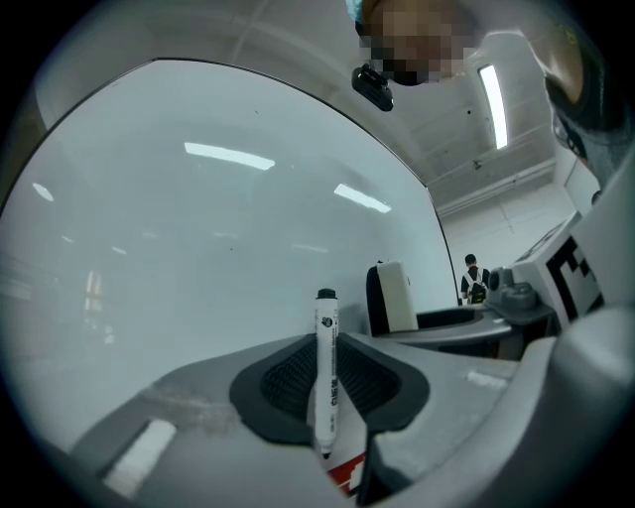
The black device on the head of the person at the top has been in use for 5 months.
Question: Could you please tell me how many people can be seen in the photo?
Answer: There are two people in the photo.

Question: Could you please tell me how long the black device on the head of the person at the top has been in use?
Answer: 5 months

Question: Depth to the slim white marker seen at (x=325, y=372), please. Answer in a sentence.
Answer: Relative to the camera, the slim white marker seen at (x=325, y=372) sits at a depth of 9.2cm.

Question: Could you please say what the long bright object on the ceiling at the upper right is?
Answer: A ceiling light

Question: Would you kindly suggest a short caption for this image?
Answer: Gripper holding a marker near a whiteboard

